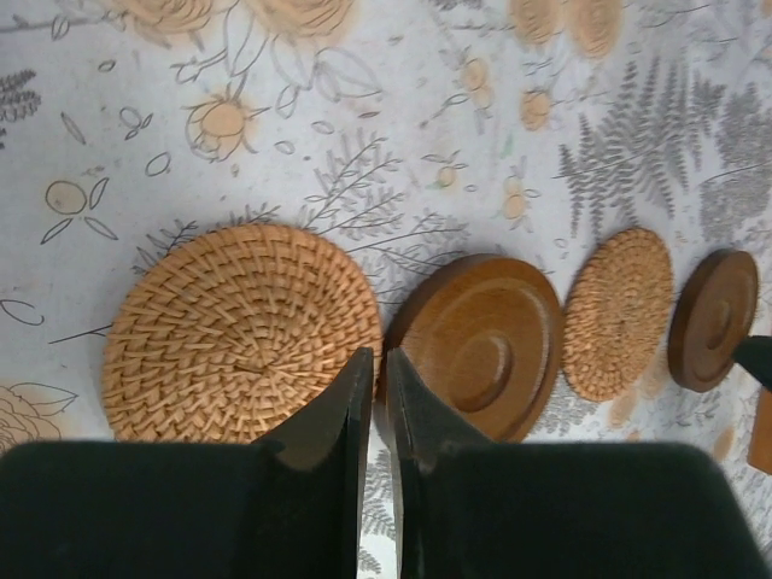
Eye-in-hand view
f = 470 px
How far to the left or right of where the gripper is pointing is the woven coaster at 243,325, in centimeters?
Close to 4.4cm left.
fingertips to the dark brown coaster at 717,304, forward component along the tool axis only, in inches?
5.1in from the fingertips.
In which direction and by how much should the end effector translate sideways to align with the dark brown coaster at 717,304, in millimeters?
243mm right, roughly.
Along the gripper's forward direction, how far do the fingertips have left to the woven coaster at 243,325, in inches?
Approx. 0.4in.
